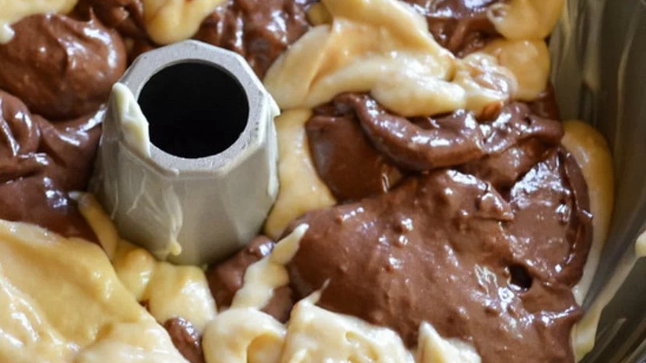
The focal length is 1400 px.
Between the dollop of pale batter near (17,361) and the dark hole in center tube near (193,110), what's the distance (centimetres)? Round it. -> 9 centimetres
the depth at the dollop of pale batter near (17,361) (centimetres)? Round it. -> 36 centimetres
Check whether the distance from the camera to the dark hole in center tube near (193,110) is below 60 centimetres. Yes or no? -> yes
